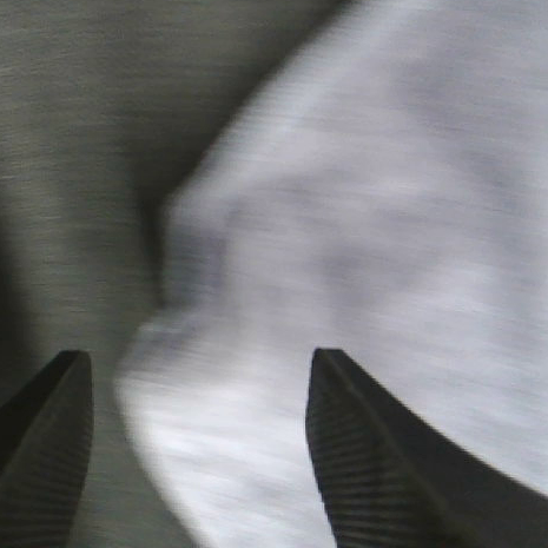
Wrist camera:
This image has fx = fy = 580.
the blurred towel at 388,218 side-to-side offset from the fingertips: Right: 5 cm
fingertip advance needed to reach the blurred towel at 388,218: 5 cm
